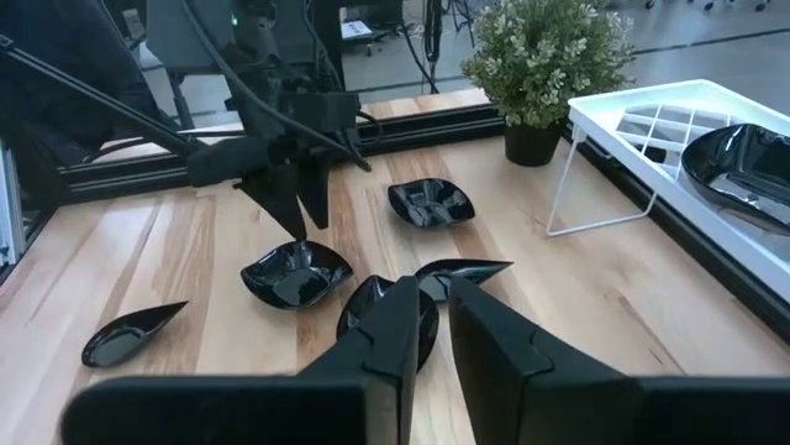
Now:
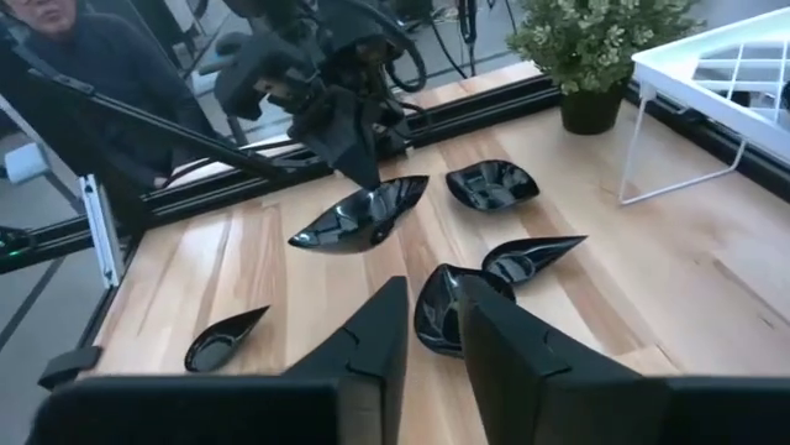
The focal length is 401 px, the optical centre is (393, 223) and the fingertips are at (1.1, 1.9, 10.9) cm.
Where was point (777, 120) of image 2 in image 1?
[677, 178]
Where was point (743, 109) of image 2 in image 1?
[653, 164]
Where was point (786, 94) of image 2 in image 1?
[685, 156]
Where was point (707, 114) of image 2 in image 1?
[624, 163]
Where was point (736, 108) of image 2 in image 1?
[646, 162]
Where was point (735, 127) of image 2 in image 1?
[644, 179]
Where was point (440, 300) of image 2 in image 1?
[366, 311]
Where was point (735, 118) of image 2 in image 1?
[645, 170]
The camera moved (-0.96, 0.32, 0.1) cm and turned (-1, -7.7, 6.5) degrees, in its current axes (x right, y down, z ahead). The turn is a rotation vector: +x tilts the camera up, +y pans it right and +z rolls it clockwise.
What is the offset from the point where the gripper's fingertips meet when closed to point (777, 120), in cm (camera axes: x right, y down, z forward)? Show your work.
Match in image 1: (677, 178)
Lens distortion: small
With the camera's turn undone = (677, 178) rotated by (1, 7.7, -6.5) degrees = (759, 126)
Parallax in x = 759 - 777 = -18 px
Pixels from centre = 759 - 393 = 366 px
Depth = (focal length * move right - pixels from centre * move ahead) / parallax = (401 * (-0.96) - 366 * 0.1) / (-18) = (-384.96 - 36.6) / (-18) = -421.56 / (-18) = 23.4 cm
Right of the camera ~ 22.7 cm
Down from the camera ~ -6.1 cm
Offset = (right, down, depth) - fingertips = (22.7, -6.1, 23.4) - (1.1, 1.9, 10.9) = (21.6, -8.0, 12.5) cm
Between the fingers? no
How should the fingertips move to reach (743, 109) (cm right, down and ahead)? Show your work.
Match in image 1: (653, 164)
Lens distortion: small, but there's too little parallax to triangulate reliably
Estimated depth ~ 24.1 cm
Right of the camera ~ 21.4 cm
Down from the camera ~ -7.0 cm
Offset = (right, down, depth) - fingertips = (21.4, -7.0, 24.1) - (1.1, 1.9, 10.9) = (20.3, -8.9, 13.2) cm
Between the fingers? no
